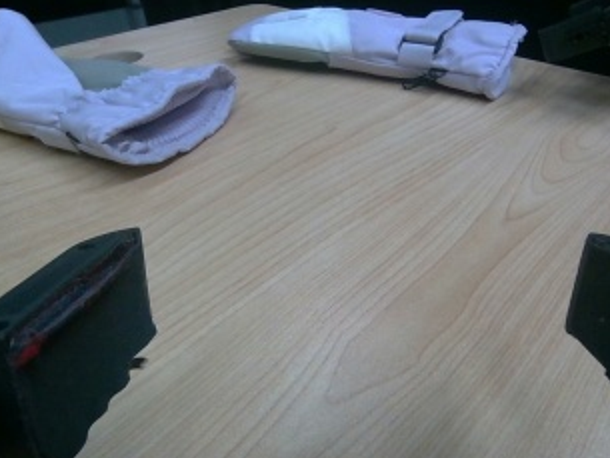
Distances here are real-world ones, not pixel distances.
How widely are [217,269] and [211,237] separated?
0.90 inches

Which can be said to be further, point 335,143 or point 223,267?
point 335,143

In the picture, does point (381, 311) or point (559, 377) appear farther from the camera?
point (381, 311)

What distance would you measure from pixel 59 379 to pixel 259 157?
8.26 inches

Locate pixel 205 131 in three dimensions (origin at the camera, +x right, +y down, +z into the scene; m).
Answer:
(-0.063, -0.062, 0.278)

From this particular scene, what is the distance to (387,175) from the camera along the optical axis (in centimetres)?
24.1

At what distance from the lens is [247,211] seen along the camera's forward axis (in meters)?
0.220

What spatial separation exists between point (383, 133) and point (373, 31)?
110 mm

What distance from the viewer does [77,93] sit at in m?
0.272

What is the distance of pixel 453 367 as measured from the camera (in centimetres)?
14.3

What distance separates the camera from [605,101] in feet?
1.014

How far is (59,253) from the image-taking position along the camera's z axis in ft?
0.649

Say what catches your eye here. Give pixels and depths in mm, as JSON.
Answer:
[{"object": "strapped glove", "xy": [385, 43], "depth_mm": 334}]

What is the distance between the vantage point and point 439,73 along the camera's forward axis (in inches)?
12.66

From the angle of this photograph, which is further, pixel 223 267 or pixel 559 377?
pixel 223 267

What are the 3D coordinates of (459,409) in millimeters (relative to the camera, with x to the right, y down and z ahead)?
(48, 56, 132)

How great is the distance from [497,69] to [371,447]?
276 millimetres

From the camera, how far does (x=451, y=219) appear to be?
8.16 inches
